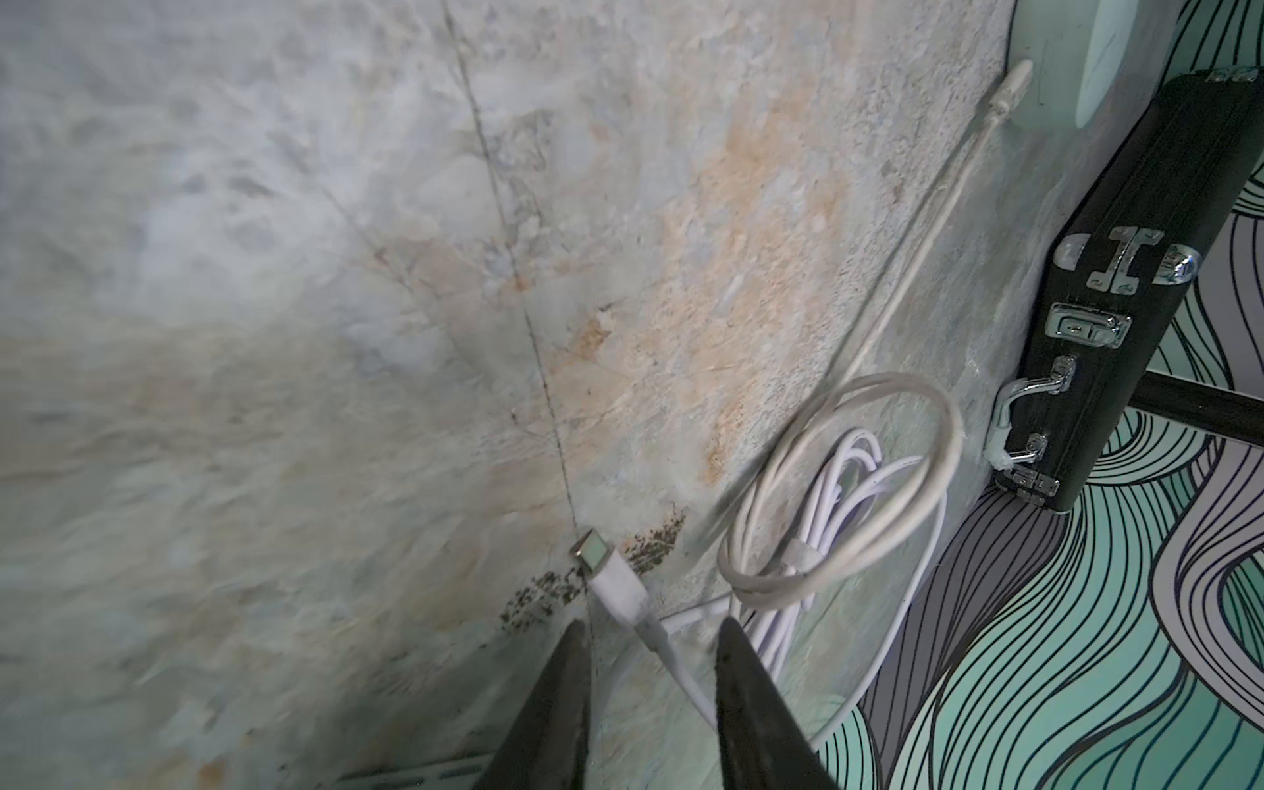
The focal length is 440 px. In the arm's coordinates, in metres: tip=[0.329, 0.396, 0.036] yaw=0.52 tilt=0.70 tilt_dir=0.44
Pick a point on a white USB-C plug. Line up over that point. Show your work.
White USB-C plug: pixel (608, 582)
Spot straight below the gripper: (580, 562)
Error right in the image ≈ 0.005 m
Error up in the image ≈ -0.007 m
Image right, in the arm's axes = (cos(yaw), sin(yaw)) = (cos(0.52), sin(0.52)) = (0.868, 0.497)
Image up, in the arm's axes = (-sin(yaw), cos(yaw)) = (-0.497, 0.868)
Move = error right · image right + error up · image up = 0.005 · (0.868, 0.497) + (-0.007) · (-0.497, 0.868) = (0.008, -0.004) m
Goal = tip + move = (0.329, 0.396) + (0.008, -0.004) = (0.337, 0.392) m
Distance to move = √(0.008² + (-0.004)²) = 0.009 m
Lined up already (within 0.02 m)? 0.009 < 0.02, so yes
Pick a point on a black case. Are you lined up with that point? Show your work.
Black case: pixel (1129, 287)
Spot straight below the gripper: (580, 562)
Error right in the image ≈ 0.360 m
Error up in the image ≈ 0.009 m
Image right, in the arm's axes = (cos(yaw), sin(yaw)) = (cos(0.52), sin(0.52)) = (0.868, 0.497)
Image up, in the arm's axes = (-sin(yaw), cos(yaw)) = (-0.497, 0.868)
Move = error right · image right + error up · image up = 0.360 · (0.868, 0.497) + 0.009 · (-0.497, 0.868) = (0.308, 0.187) m
Goal = tip + move = (0.329, 0.396) + (0.308, 0.187) = (0.637, 0.583) m
Distance to move = √(0.308² + 0.187²) = 0.360 m
Lined up (within 0.02 m)? 0.360 ≥ 0.02, so no
